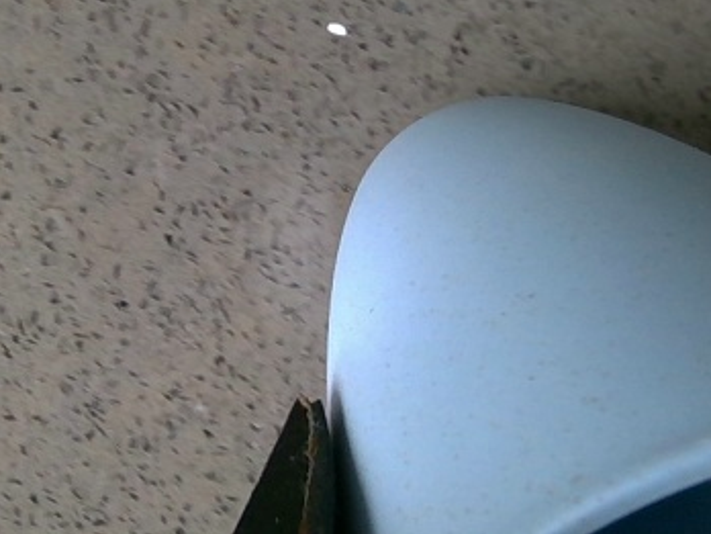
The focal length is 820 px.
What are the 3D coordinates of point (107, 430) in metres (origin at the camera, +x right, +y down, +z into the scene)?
(-0.054, 0.036, 0.173)

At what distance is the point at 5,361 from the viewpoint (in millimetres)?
167

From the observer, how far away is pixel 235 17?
0.535 feet

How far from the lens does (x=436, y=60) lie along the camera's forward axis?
0.172 m

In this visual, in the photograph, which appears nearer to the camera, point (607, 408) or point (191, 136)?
point (607, 408)

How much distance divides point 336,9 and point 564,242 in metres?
0.100

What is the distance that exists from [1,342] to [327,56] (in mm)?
91

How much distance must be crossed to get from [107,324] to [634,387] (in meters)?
0.128

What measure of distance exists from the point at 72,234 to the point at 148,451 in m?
0.050

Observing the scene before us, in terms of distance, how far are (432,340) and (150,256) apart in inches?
3.94

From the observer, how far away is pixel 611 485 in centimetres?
6.0

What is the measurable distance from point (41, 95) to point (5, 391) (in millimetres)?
64

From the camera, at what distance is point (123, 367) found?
172 millimetres

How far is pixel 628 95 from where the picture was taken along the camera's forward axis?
0.593ft

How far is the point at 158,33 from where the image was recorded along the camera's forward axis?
16.1 cm

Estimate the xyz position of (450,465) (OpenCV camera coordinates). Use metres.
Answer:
(0.008, 0.017, 0.070)

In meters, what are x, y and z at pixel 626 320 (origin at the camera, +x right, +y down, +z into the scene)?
(0.023, 0.004, 0.072)

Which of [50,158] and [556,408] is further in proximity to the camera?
[50,158]

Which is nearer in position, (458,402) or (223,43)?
(458,402)

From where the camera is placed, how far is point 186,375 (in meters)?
0.174

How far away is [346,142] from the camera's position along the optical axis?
6.76 inches
